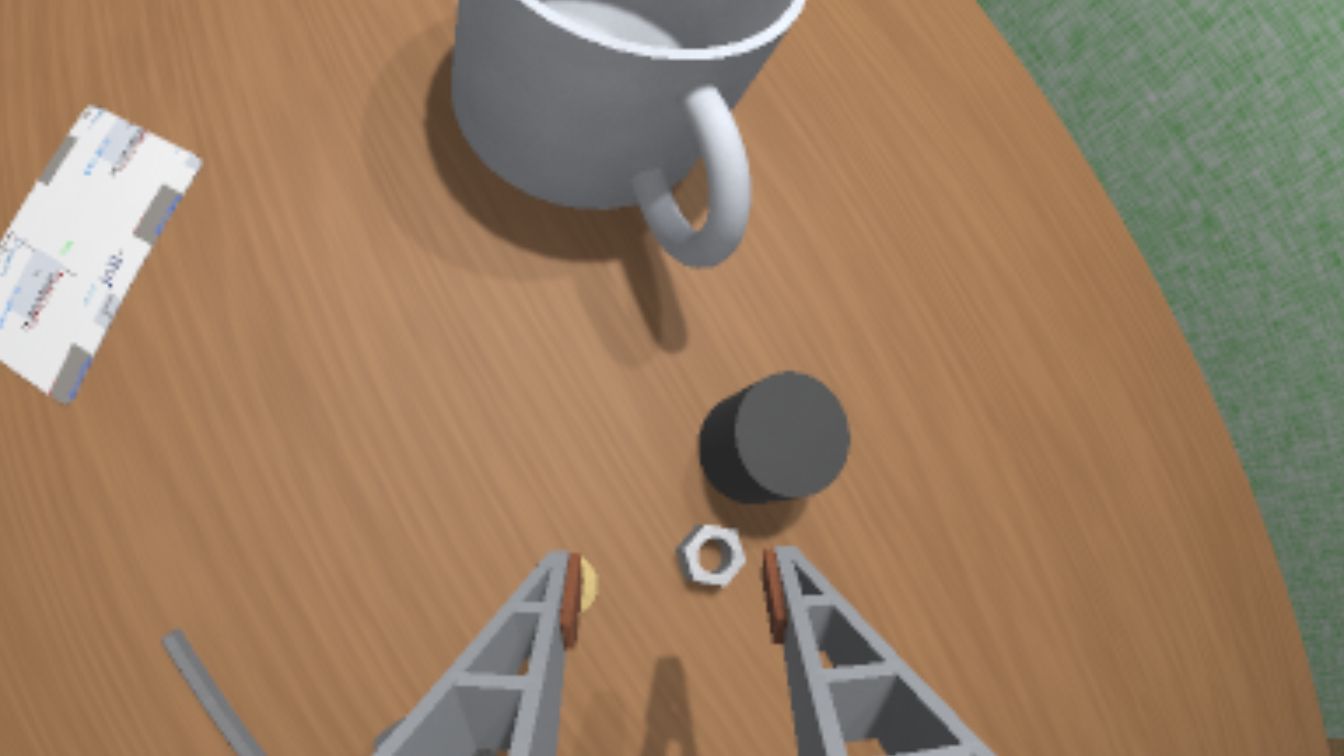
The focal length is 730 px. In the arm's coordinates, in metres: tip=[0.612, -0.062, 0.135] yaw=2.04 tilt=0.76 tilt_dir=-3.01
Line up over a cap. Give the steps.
Cap: pixel (775, 439)
Going straight down, the gripper lands at: (596, 558)
Error right in the picture ~ 0.042 m
Error up in the picture ~ 0.030 m
Picture right, in the arm's axes = (cos(yaw), sin(yaw)) = (cos(2.04), sin(2.04)) = (-0.452, 0.892)
Picture up, in the arm's axes = (-sin(yaw), cos(yaw)) = (-0.892, -0.452)
Move = error right * picture right + error up * picture up = 0.042 * (-0.452, 0.892) + 0.030 * (-0.892, -0.452) = (-0.046, 0.024) m
Target = tip + move = (0.612, -0.062) + (-0.046, 0.024) = (0.566, -0.038) m
Length of the move = sqrt((-0.046)**2 + 0.024**2) = 0.052 m
Already lined up (within 0.02 m)? 0.052 >= 0.02, so no
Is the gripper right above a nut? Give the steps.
Nut: pixel (726, 565)
Going straight down, the gripper lands at: (596, 558)
Error right in the picture ~ 0.037 m
Error up in the picture ~ -0.003 m
Picture right, in the arm's axes = (cos(yaw), sin(yaw)) = (cos(2.04), sin(2.04)) = (-0.452, 0.892)
Picture up, in the arm's axes = (-sin(yaw), cos(yaw)) = (-0.892, -0.452)
Move = error right * picture right + error up * picture up = 0.037 * (-0.452, 0.892) + (-0.003) * (-0.892, -0.452) = (-0.014, 0.034) m
Target = tip + move = (0.612, -0.062) + (-0.014, 0.034) = (0.598, -0.028) m
Length of the move = sqrt((-0.014)**2 + 0.034**2) = 0.037 m
Lined up (within 0.02 m)? 0.037 >= 0.02, so no
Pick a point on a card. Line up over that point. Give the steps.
Card: pixel (78, 250)
Going straight down, the gripper lands at: (596, 558)
Error right in the picture ~ -0.163 m
Error up in the picture ~ 0.077 m
Picture right, in the arm's axes = (cos(yaw), sin(yaw)) = (cos(2.04), sin(2.04)) = (-0.452, 0.892)
Picture up, in the arm's axes = (-sin(yaw), cos(yaw)) = (-0.892, -0.452)
Move = error right * picture right + error up * picture up = -0.163 * (-0.452, 0.892) + 0.077 * (-0.892, -0.452) = (0.005, -0.180) m
Target = tip + move = (0.612, -0.062) + (0.005, -0.180) = (0.617, -0.242) m
Length of the move = sqrt(0.005**2 + (-0.180)**2) = 0.180 m
Already lined up (within 0.02 m)? 0.180 >= 0.02, so no
